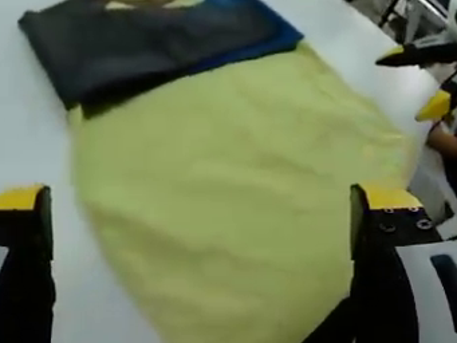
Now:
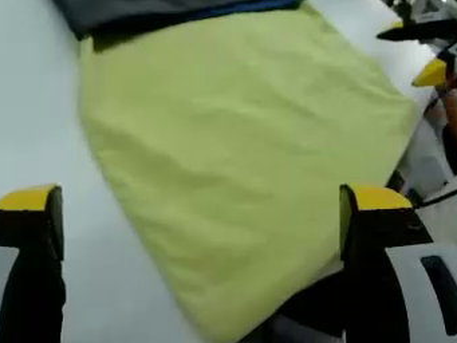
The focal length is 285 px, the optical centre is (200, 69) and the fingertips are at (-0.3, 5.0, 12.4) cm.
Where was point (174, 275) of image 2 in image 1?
[176, 341]
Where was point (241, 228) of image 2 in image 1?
[241, 295]
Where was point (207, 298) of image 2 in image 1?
out of view
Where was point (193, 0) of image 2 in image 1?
[186, 52]
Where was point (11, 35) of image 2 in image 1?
out of view
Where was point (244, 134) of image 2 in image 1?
[241, 201]
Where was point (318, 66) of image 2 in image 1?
[316, 114]
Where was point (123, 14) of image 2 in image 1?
[114, 77]
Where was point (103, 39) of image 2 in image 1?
[93, 105]
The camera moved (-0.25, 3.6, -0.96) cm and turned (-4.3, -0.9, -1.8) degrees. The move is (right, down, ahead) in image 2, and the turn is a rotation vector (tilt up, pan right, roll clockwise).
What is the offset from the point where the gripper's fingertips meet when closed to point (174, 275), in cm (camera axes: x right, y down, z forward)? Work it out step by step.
In image 1: (176, 341)
Lens distortion: too large to triangulate
Depth ≈ 13.2 cm
Right of the camera ≈ -1.4 cm
Down from the camera ≈ 11.8 cm
From the fingertips = (right, down, depth) − fingertips = (-1.4, 11.8, 13.2) − (-0.3, 5.0, 12.4) = (-1.1, 6.8, 0.8) cm
Between the fingers? no
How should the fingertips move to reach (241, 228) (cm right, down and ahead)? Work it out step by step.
In image 1: (241, 295)
Lens distortion: too large to triangulate
Depth ≈ 16.2 cm
Right of the camera ≈ 2.7 cm
Down from the camera ≈ 10.2 cm
From the fingertips = (right, down, depth) − fingertips = (2.7, 10.2, 16.2) − (-0.3, 5.0, 12.4) = (3.0, 5.2, 3.8) cm
Between the fingers? no
